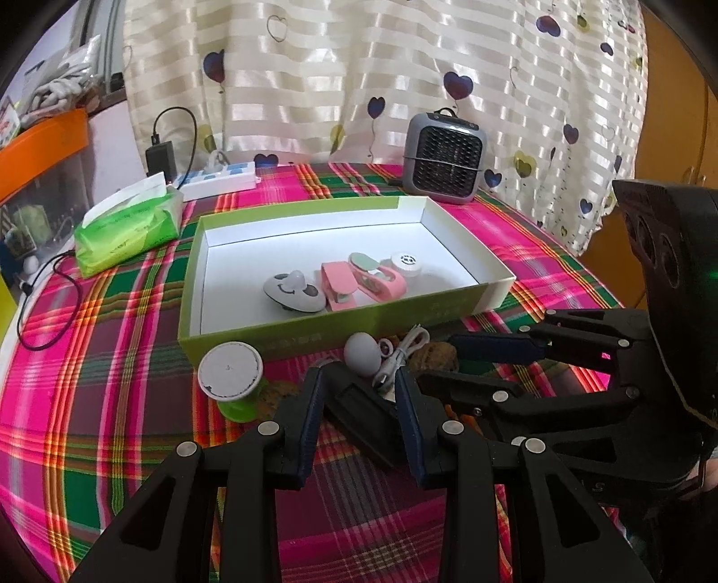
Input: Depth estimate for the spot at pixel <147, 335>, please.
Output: 0.162 metres
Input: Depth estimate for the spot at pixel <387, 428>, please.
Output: 0.122 metres
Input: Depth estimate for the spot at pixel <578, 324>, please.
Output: 0.125 metres
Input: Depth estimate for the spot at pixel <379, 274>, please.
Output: 0.207 metres
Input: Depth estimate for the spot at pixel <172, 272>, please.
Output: 0.212 metres
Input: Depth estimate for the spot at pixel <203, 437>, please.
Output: 0.121 metres
